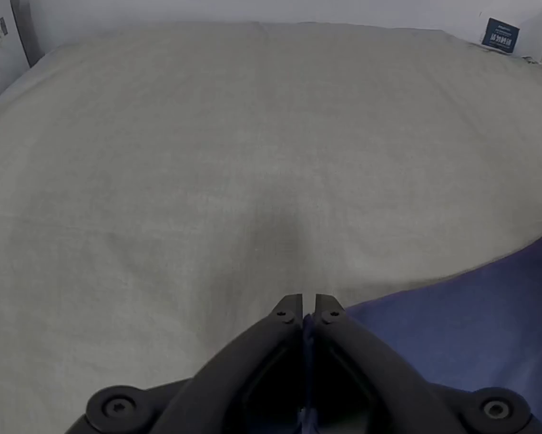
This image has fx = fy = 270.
Looking through the camera, the spot at column 514, row 91 is about 40.0 cm away.
The direct distance between the spot at column 148, row 151 and the spot at column 312, row 37 works out to 49.2 cm.
The estimated distance from the spot at column 343, row 91 to the spot at column 514, row 91 is 45.9 cm.
From the camera, the spot at column 148, row 151 is more distant than the spot at column 444, row 228 by 7.4 cm.
The spot at column 89, row 42 has a depth from the camera of 64.4 cm.
